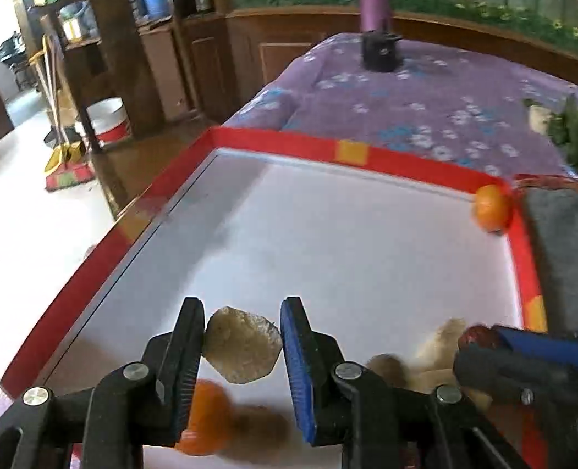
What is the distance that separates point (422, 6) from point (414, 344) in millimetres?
1362

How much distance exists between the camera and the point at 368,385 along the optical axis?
0.07 m

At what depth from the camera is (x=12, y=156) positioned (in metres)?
2.04

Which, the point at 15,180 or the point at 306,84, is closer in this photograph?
the point at 306,84

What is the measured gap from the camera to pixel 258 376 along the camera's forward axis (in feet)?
0.38

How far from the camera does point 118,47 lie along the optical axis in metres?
0.76

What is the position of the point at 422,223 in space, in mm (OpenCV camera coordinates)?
(95, -7, 228)

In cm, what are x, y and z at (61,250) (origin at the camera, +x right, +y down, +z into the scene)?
(-101.5, 8.4, 128.3)

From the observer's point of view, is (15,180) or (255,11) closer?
(255,11)

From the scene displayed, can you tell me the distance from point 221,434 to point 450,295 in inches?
5.73

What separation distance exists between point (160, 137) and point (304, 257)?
85.1 cm

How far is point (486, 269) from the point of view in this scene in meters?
0.20

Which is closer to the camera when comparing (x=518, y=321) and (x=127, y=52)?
(x=518, y=321)

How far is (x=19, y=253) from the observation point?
4.170 ft

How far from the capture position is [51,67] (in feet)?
4.68

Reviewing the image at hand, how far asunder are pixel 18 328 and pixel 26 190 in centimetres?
111.2

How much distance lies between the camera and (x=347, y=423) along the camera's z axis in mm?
69

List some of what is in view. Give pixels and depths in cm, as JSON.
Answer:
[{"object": "red-rimmed tray", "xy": [527, 267], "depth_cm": 17.6}, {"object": "tan walnut-like fruit", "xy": [241, 342], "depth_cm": 11.2}]
